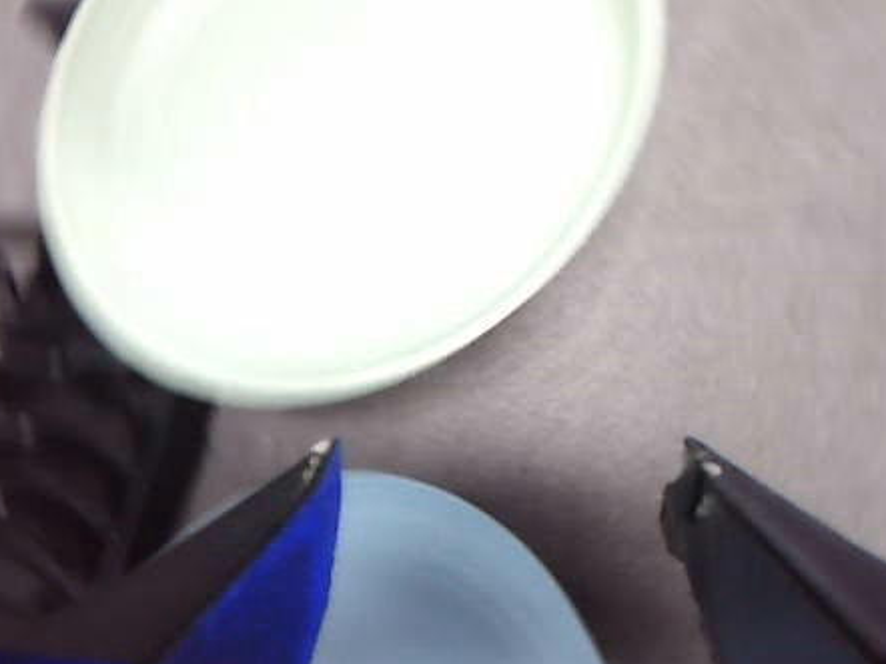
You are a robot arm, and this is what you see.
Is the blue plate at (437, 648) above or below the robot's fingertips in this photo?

Below

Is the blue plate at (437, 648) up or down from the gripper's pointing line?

Down

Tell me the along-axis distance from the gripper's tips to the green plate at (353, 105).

8.8 in

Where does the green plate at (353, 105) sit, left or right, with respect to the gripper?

Left

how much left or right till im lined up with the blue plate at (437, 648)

1.0 in left

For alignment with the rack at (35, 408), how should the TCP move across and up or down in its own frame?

6.9 in left, then 3.5 in down

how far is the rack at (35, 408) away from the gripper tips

10.9 in

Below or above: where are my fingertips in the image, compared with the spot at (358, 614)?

Above

